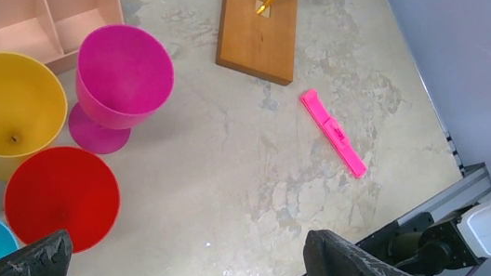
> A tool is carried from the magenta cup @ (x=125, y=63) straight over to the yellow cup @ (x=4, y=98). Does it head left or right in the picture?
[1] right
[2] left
2
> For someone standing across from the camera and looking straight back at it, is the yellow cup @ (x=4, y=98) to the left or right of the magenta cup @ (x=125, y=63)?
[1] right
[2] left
1
